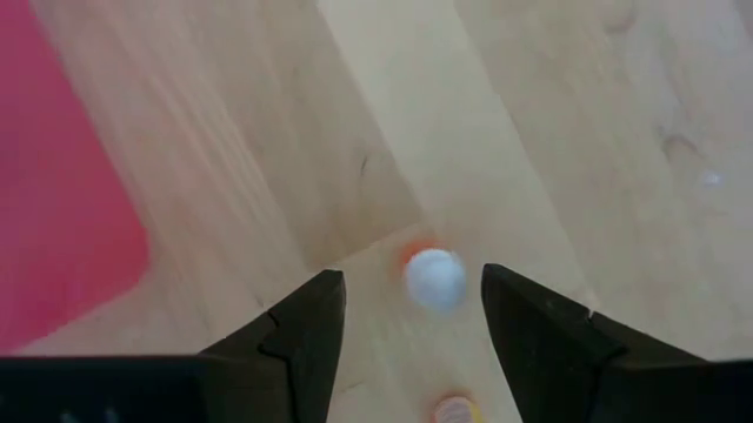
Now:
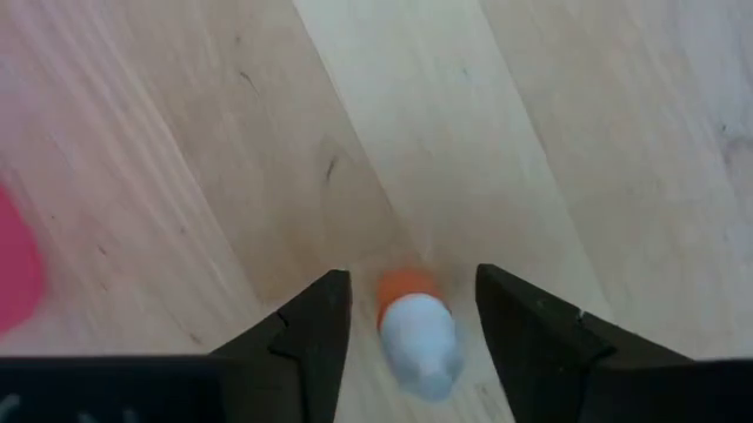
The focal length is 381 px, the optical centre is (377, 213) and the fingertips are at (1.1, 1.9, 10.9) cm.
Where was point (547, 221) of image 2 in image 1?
[533, 205]
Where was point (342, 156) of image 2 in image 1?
[374, 155]
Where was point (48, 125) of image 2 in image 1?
[154, 133]
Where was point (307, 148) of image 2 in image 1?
[346, 149]
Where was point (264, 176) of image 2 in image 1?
[314, 170]
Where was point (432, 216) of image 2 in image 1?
[445, 202]
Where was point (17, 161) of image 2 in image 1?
[131, 162]
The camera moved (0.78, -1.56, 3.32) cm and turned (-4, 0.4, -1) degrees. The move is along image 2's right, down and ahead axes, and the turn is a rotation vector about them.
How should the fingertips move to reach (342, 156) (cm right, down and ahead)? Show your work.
In image 1: (374, 155)
Lens distortion: small
Without the rotation = (374, 155) rotated by (4, -0.4, 1) degrees = (373, 127)
Parallax in x = 373 − 342 = 31 px
Pixels from centre = 373 − 377 = -4 px
Depth = (focal length × move right − pixels from centre × move ahead) ÷ parallax = (381 × 0.78 − (-4) × 3.32) ÷ 31 = (297.18 − (-13.28)) ÷ 31 = 310.46 ÷ 31 = 10.0 cm
Right of the camera = (x − centre x) × depth ÷ focal length = (342 − 377) × 10.0 ÷ 381 = -0.9 cm
Down from the camera = (y − centre y) × depth ÷ focal length = (156 − 213) × 10.0 ÷ 381 = -1.5 cm
From the fingertips = (right, down, depth) − fingertips = (-0.9, -1.5, 10.0) − (1.1, 1.9, 10.9) = (-2.0, -3.4, -0.9) cm
If I closed now, would that point be between the fingertips? no
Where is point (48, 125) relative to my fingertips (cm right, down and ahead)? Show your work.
In image 1: (154, 133)
Lens distortion: small
Without the rotation = (154, 133) rotated by (4, -0.4, 1) degrees = (148, 100)
Parallax in x = 148 − 48 = 100 px
Pixels from centre = 148 − 377 = -229 px
Depth = (focal length × move right − pixels from centre × move ahead) ÷ parallax = (381 × 0.78 − (-229) × 3.32) ÷ 100 = (297.18 − (-760.28)) ÷ 100 = 1057.46 ÷ 100 = 10.6 cm
Right of the camera ≈ -9.3 cm
Down from the camera ≈ -2.5 cm
From the fingertips = (right, down, depth) − fingertips = (-9.3, -2.5, 10.6) − (1.1, 1.9, 10.9) = (-10.4, -4.4, -0.3) cm
If I closed now, would that point be between the fingertips? no
